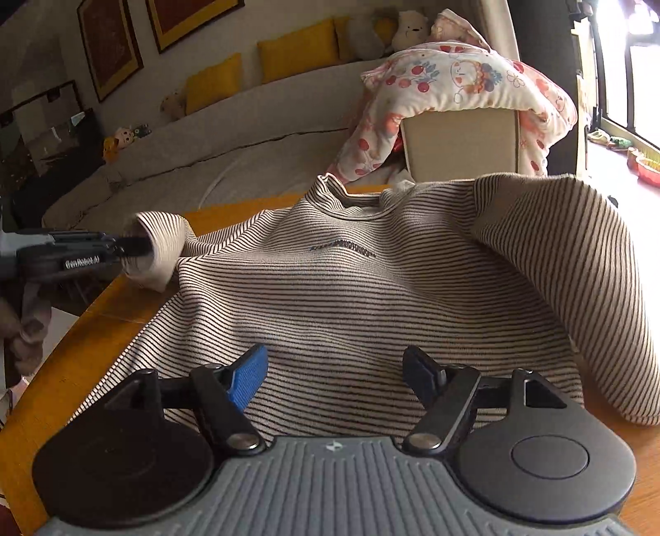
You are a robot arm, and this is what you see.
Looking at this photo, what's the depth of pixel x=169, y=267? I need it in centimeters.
28.1 centimeters.
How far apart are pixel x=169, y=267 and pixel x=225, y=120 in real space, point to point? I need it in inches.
54.3 inches.
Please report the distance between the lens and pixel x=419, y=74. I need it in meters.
0.451 meters.
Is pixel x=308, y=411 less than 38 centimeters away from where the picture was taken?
Yes.
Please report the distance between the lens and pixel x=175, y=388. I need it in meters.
0.086 meters.
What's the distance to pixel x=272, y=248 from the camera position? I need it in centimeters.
28.8 centimeters.
